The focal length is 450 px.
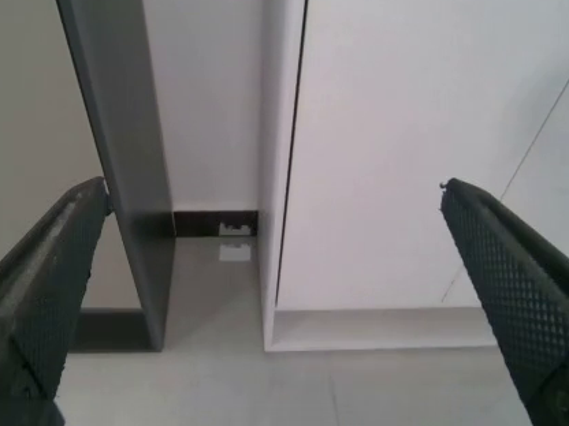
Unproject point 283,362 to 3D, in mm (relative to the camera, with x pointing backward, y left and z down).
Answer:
(-756, 3, 252)

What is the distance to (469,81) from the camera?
1.461ft

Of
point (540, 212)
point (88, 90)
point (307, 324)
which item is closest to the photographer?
point (88, 90)

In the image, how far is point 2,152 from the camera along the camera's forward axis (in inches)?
15.96

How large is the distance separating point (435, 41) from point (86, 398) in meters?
0.686

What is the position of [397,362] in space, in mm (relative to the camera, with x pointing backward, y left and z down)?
(-768, -186, 250)

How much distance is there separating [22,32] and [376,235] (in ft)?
1.485

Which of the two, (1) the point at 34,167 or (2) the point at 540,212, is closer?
(1) the point at 34,167

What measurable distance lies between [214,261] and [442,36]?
59.8 cm

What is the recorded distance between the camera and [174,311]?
0.804 meters

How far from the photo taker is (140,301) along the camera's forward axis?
61.8cm

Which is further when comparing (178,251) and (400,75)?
(178,251)

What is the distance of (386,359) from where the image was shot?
77.1 cm

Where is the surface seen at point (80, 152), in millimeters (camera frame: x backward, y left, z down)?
(-417, 199, -59)

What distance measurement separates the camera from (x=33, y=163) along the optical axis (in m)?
0.419

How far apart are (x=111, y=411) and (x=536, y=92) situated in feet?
2.299

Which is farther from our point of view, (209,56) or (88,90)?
(209,56)

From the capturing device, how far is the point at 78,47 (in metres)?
0.359

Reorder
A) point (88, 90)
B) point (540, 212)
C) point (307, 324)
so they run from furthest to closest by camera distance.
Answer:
1. point (307, 324)
2. point (540, 212)
3. point (88, 90)

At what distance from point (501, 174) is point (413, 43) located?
0.706 feet

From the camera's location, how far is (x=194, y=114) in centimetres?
72.2

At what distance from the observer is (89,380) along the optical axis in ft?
2.302

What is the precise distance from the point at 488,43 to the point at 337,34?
13.9 centimetres
